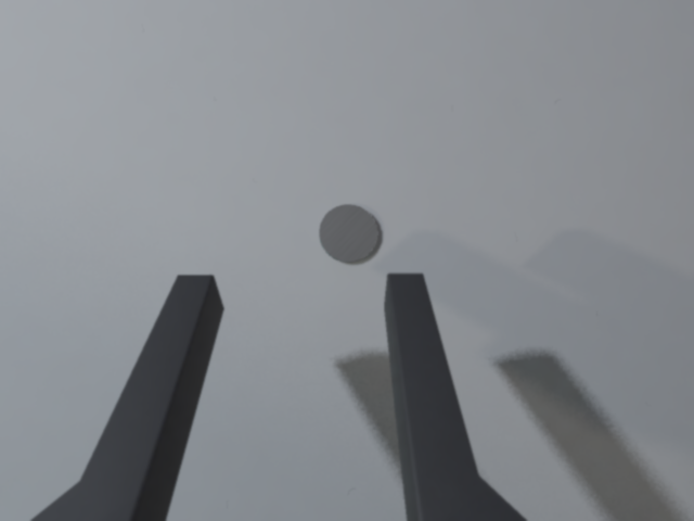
In the left-right direction, the coin near x=348, y=233 is displaced from the claw by 1.3 cm to the right.
The fingertips would come level with the coin near x=348, y=233 after a forward move of 4.3 cm.
To line up with the spot at pixel x=504, y=53, the gripper must shift right.
Seen from the wrist camera, the spot at pixel x=564, y=16 is offset from the fingertips by 10.4 cm to the right.
